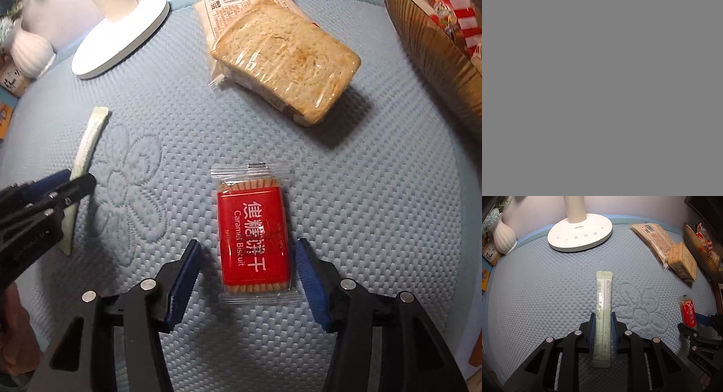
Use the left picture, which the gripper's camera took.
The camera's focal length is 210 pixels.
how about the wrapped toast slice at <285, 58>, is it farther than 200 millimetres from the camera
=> no
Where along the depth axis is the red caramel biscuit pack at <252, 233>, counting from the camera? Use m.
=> 0.102 metres
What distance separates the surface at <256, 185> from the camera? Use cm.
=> 10.9 centimetres
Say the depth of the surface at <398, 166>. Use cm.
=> 10.2 centimetres
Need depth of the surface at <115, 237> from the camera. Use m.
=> 0.125 metres
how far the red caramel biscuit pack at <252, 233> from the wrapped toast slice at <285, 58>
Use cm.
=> 8.9 centimetres
